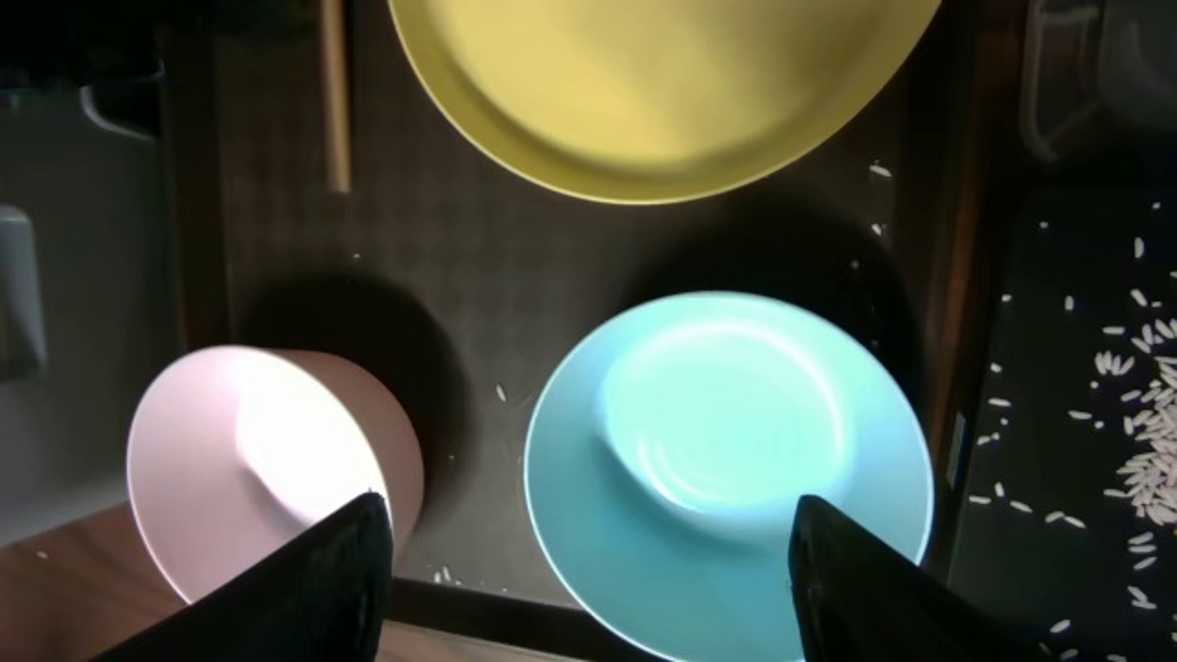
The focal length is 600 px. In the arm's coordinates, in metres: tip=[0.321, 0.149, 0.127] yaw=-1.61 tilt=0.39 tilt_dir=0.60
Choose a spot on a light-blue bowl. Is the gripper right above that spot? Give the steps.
Light-blue bowl: at (721, 410)
Where the gripper would land: (668, 382)
Gap right in the image ≈ 0.020 m
Gap up in the image ≈ -0.010 m
Image right, in the arm's axes = (cos(yaw), sin(yaw)) = (cos(-1.61), sin(-1.61)) = (-0.039, -0.999)
Image up, in the arm's axes = (-sin(yaw), cos(yaw)) = (0.999, -0.039)
Move = gap right · image right + gap up · image up = 0.020 · (-0.039, -0.999) + (-0.010) · (0.999, -0.039) = (-0.011, -0.020) m
Goal = tip + move = (0.321, 0.149) + (-0.011, -0.020) = (0.310, 0.129) m
Length of the move = √((-0.011)² + (-0.020)²) = 0.023 m
Lined up (within 0.02 m)? 0.023 ≥ 0.02, so no
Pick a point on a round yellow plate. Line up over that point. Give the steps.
Round yellow plate: at (644, 102)
Where the gripper would land: (668, 382)
Gap right in the image ≈ -0.010 m
Gap up in the image ≈ 0.100 m
Image right, in the arm's axes = (cos(yaw), sin(yaw)) = (cos(-1.61), sin(-1.61)) = (-0.039, -0.999)
Image up, in the arm's axes = (-sin(yaw), cos(yaw)) = (0.999, -0.039)
Move = gap right · image right + gap up · image up = -0.010 · (-0.039, -0.999) + 0.100 · (0.999, -0.039) = (0.100, 0.006) m
Goal = tip + move = (0.321, 0.149) + (0.100, 0.006) = (0.421, 0.155) m
Length of the move = √(0.100² + 0.006²) = 0.100 m
Lined up before the move (within 0.02 m)? 0.100 ≥ 0.02, so no
